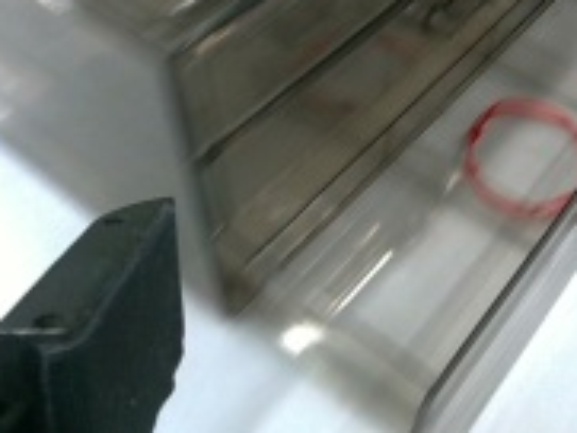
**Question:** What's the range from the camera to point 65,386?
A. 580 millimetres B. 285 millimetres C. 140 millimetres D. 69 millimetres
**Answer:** D

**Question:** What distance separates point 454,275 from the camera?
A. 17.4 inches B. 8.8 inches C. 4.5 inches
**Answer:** B

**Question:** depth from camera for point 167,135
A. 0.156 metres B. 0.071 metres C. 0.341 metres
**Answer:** A

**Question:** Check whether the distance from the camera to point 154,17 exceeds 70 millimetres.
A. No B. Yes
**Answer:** B

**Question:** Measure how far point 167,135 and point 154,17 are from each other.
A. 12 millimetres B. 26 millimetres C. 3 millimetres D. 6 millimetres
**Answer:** B

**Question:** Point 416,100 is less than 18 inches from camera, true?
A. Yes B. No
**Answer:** A

